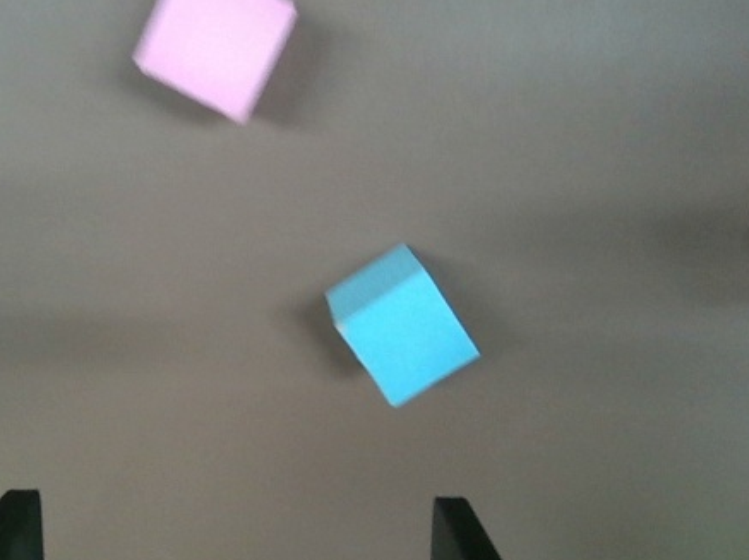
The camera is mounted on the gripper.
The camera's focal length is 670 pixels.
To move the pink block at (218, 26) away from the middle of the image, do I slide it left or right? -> left
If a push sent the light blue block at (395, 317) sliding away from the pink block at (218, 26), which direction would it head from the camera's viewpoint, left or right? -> right
